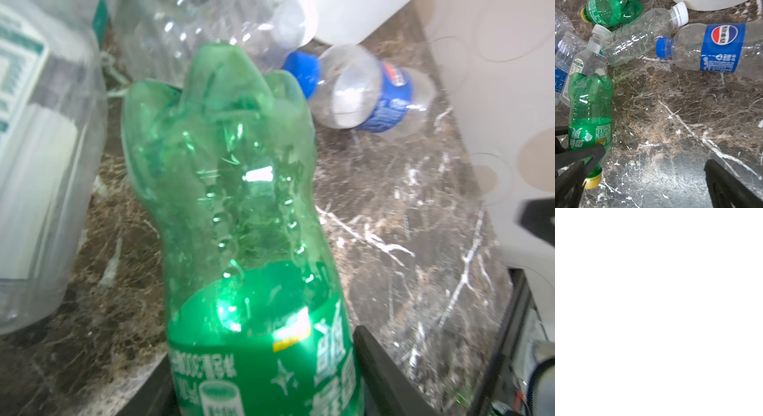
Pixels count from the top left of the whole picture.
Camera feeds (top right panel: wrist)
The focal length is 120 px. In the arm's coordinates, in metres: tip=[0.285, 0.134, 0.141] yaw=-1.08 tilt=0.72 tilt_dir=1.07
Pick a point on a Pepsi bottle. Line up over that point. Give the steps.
Pepsi bottle: at (723, 47)
Where the gripper would land: (676, 136)
Error right in the image: about 0.067 m
Error up in the image: about 0.109 m
Image right, in the arm's axes = (cos(yaw), sin(yaw)) = (cos(-1.08), sin(-1.08)) = (0.471, -0.882)
Image up, in the arm's axes = (-sin(yaw), cos(yaw)) = (0.882, 0.471)
Move = error right * image right + error up * image up = 0.067 * (0.471, -0.882) + 0.109 * (0.882, 0.471) = (0.128, -0.008) m
New position = tip + move = (0.285, 0.134) + (0.128, -0.008) = (0.413, 0.126) m
Distance to move = sqrt(0.128^2 + (-0.008)^2) = 0.128 m
Lined up before the move (within 0.02 m)? 0.128 >= 0.02, so no
